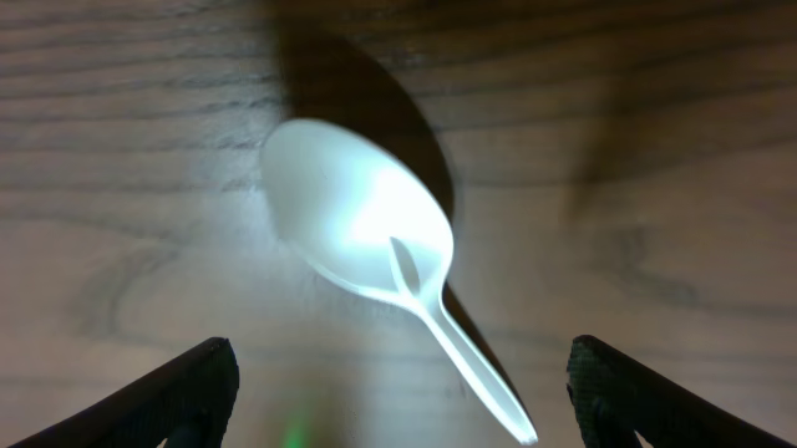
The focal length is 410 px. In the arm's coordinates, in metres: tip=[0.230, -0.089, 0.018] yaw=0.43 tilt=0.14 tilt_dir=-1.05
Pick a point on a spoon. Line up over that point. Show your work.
Spoon: at (361, 222)
Spot straight below the gripper: (393, 302)
Offset right in the picture: about -0.008 m
Offset up in the picture: about 0.027 m
Picture right, in the arm's axes = (cos(yaw), sin(yaw)) = (cos(0.43), sin(0.43)) = (0.909, 0.417)
Picture up, in the arm's axes = (-sin(yaw), cos(yaw)) = (-0.417, 0.909)
Move = offset right * picture right + offset up * picture up = -0.008 * (0.909, 0.417) + 0.027 * (-0.417, 0.909) = (-0.019, 0.021) m
Goal = tip + move = (0.230, -0.089) + (-0.019, 0.021) = (0.211, -0.068) m
Length of the move = sqrt((-0.019)^2 + 0.021^2) = 0.028 m
Lined up already (within 0.02 m)? 0.028 >= 0.02, so no
